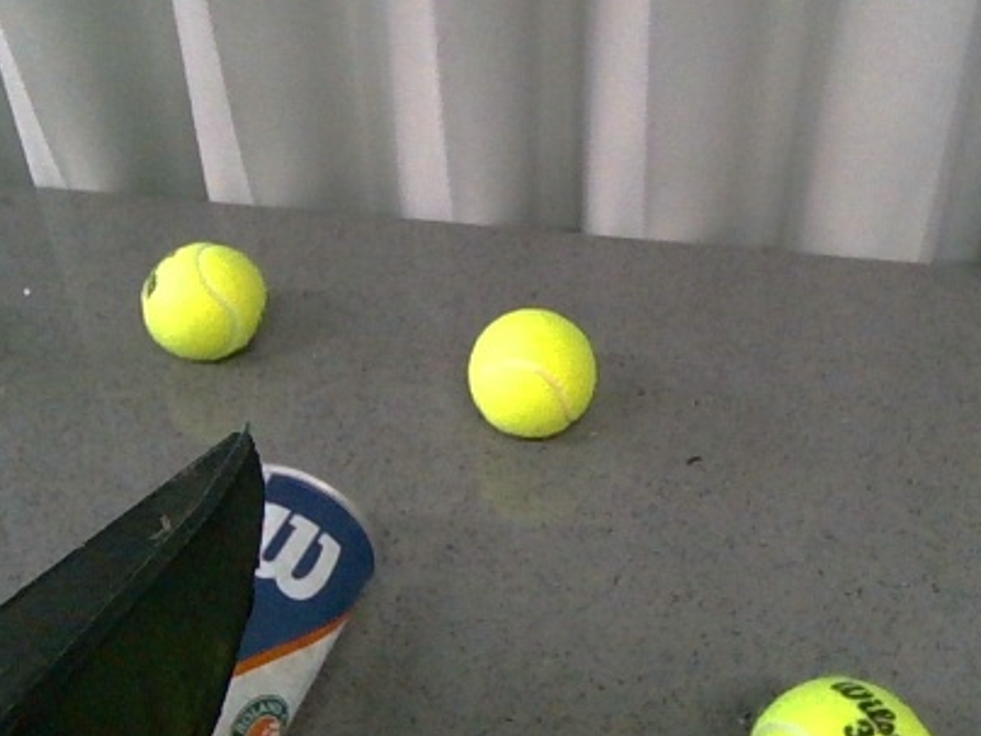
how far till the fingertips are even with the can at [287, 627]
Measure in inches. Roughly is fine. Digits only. 7
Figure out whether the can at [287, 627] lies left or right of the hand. left
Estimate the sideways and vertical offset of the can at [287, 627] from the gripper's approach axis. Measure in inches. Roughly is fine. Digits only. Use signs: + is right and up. (-5, -10)
